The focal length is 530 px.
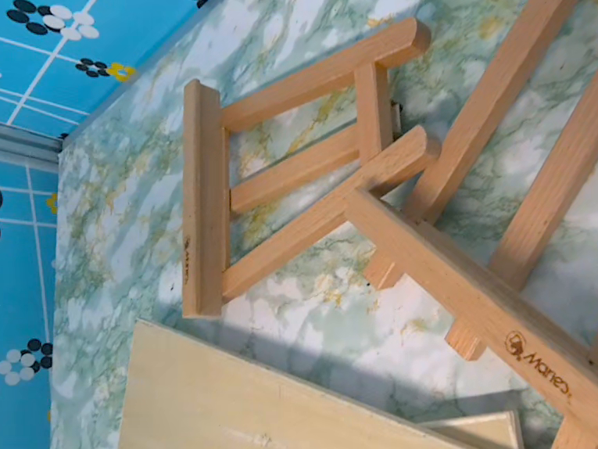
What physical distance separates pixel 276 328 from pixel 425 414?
146 millimetres

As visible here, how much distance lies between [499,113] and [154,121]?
0.416 meters

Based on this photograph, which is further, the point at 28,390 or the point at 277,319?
the point at 28,390

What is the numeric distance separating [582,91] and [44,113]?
0.740m

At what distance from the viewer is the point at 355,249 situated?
0.363 meters

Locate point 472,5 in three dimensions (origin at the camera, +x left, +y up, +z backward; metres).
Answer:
(-0.111, 0.127, -0.325)

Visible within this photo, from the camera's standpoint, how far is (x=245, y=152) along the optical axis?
1.558 ft

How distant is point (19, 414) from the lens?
76.1 cm

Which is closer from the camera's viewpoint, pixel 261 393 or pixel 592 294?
pixel 592 294

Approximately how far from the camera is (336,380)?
1.166 feet

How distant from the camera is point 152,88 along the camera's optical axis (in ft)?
2.027

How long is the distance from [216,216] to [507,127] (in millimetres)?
254

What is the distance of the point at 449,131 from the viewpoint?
32.3 centimetres

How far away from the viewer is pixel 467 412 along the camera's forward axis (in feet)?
0.917

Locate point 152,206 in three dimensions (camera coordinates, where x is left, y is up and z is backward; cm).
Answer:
(14.6, 1.4, -58.0)

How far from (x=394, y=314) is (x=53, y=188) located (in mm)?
687

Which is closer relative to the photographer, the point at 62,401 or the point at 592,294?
the point at 592,294

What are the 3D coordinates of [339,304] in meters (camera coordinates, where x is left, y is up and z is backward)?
(-0.032, -0.054, -0.366)

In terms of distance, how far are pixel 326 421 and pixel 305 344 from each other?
5.8 cm

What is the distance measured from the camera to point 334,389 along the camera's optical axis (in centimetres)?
35.6

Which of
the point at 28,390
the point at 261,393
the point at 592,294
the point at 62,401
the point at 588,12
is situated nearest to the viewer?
the point at 592,294

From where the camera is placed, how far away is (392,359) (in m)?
0.324

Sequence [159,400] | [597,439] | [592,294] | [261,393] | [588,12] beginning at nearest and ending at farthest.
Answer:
[597,439] → [592,294] → [588,12] → [261,393] → [159,400]
